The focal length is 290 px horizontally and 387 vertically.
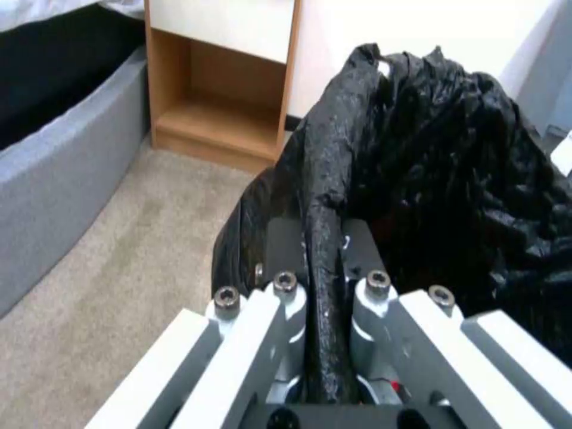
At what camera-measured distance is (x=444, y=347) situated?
0.209 ft

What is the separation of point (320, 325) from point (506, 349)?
4.7cm

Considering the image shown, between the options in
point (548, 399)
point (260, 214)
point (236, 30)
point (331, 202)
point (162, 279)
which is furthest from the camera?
point (236, 30)

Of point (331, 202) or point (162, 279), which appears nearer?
point (331, 202)

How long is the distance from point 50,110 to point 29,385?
0.370 meters

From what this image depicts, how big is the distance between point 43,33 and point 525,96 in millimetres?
1380

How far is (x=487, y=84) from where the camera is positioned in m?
0.188

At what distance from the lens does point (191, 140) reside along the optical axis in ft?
2.939

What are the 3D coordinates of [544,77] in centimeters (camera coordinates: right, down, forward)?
(85.4, -33.4, 95.1)

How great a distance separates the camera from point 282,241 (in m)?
0.107

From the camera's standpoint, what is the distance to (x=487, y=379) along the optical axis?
0.187 ft

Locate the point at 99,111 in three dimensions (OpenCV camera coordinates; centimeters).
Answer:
(-41.2, -16.7, 63.9)

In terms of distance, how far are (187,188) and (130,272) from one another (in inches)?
10.35

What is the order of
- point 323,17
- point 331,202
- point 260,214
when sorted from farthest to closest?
point 323,17
point 260,214
point 331,202

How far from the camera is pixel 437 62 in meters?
0.180

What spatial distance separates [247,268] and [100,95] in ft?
2.340

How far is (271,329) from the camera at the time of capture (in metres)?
0.075

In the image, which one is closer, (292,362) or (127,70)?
(292,362)

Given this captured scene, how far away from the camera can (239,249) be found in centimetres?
14.3

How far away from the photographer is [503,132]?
0.623ft

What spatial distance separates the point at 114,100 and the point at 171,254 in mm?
312

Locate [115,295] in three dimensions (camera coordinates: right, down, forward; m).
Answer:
(-0.328, 0.121, 0.557)

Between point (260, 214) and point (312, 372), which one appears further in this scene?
point (260, 214)
